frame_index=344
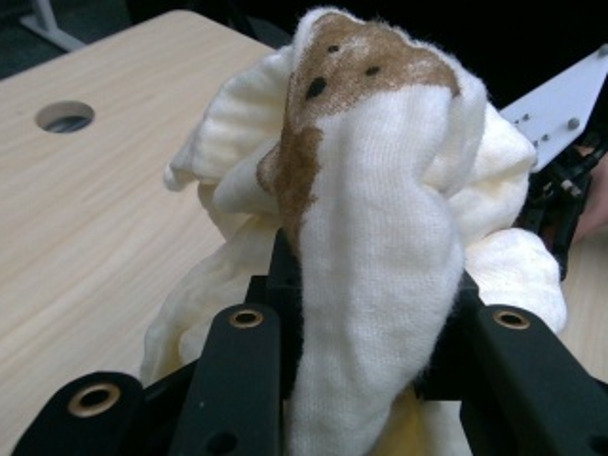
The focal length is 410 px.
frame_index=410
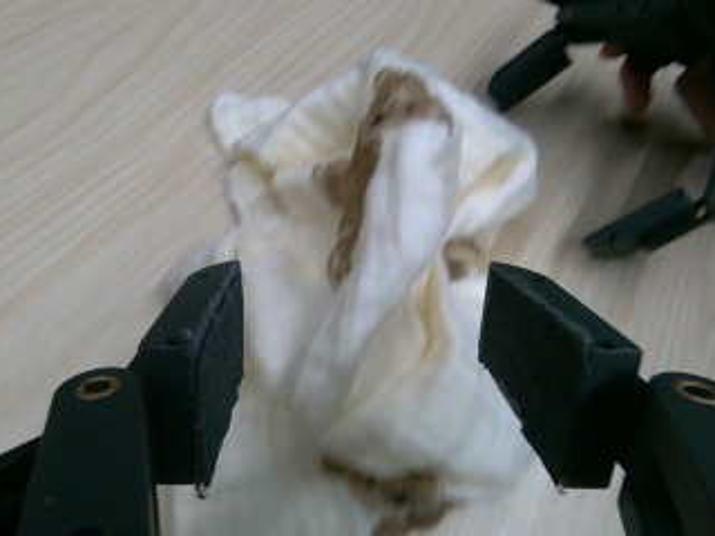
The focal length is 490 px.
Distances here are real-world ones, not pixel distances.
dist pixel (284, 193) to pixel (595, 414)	13.7 centimeters
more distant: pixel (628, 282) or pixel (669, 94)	Pixel (669, 94)
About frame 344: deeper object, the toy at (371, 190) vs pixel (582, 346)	Pixel (582, 346)
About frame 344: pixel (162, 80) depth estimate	44.9 centimeters
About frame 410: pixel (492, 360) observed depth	9.8 centimeters
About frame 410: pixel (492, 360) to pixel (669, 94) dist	29.2 centimeters
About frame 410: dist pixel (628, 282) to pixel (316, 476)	15.9 centimeters
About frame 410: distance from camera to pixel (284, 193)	18.5 centimeters
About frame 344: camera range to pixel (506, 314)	7.2 centimeters
